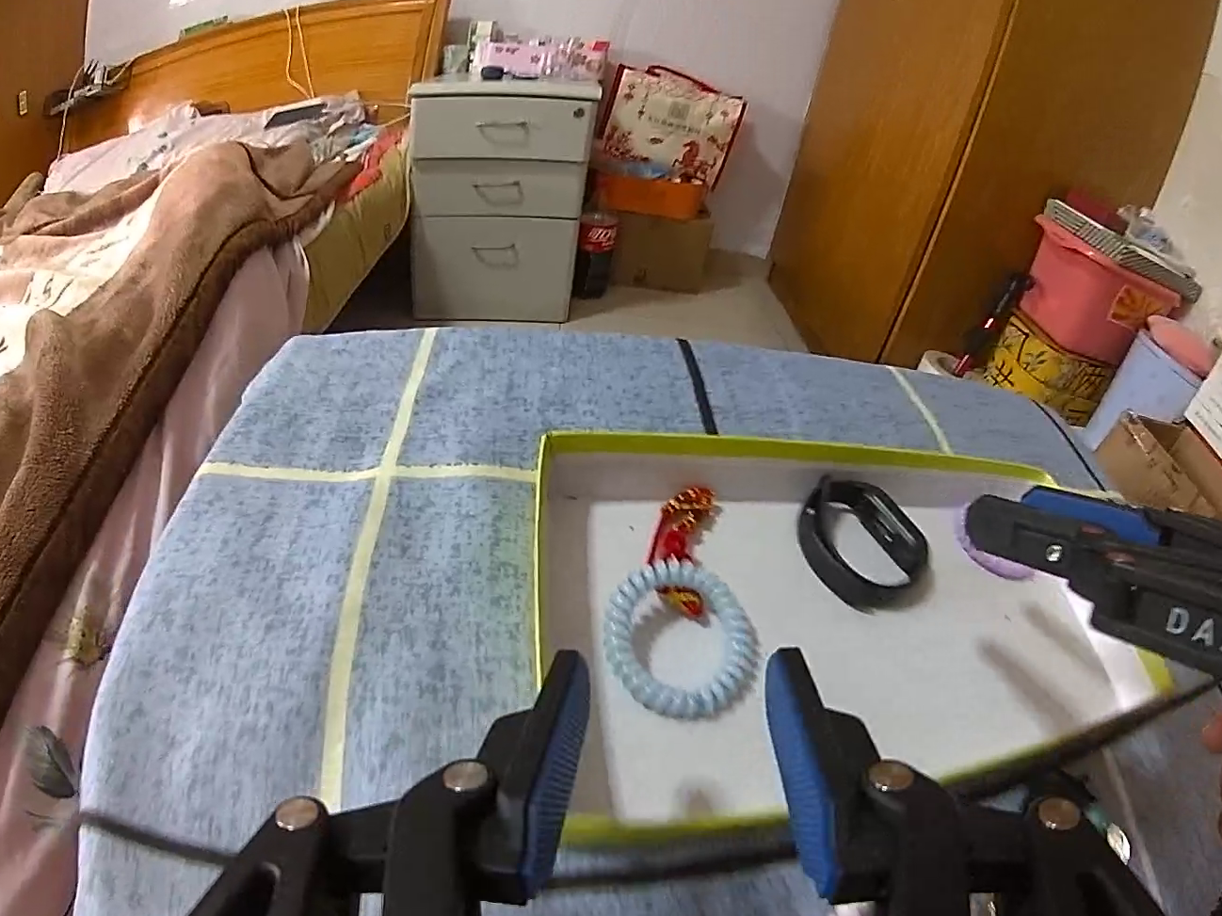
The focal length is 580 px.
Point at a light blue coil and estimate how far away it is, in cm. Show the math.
Location: (680, 703)
Opposite edges: (628, 577), (729, 703)
Size in the image = √((729 - 628)² + (703 - 577)²) = 161 px
Physical size ≈ 5.5 cm
Depth = focal length × physical size / size in the image = 580 × 5.5 / 161 = 19.8 cm
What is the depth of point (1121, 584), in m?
0.10
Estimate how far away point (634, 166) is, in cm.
130.7
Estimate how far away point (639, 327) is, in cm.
139.7
